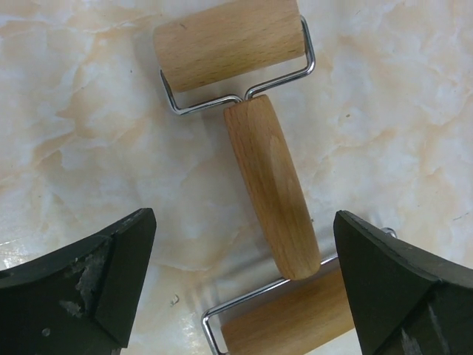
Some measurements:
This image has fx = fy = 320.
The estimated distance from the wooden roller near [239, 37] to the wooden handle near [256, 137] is 4.4 cm.
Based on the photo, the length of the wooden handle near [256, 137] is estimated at 9.0 cm.
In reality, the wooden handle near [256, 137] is 2.5 cm wide.
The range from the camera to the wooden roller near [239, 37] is 14.0 cm.
